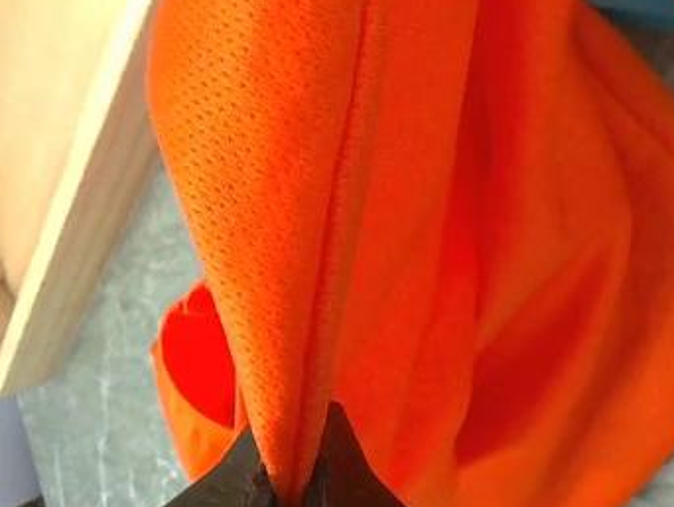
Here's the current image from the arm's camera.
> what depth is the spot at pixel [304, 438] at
0.110 metres
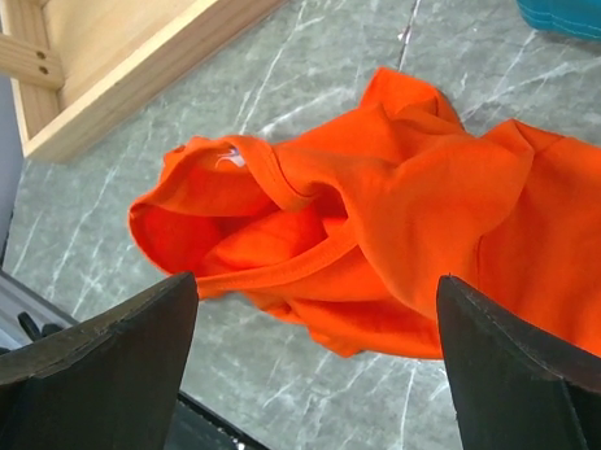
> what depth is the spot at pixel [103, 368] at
0.093 metres
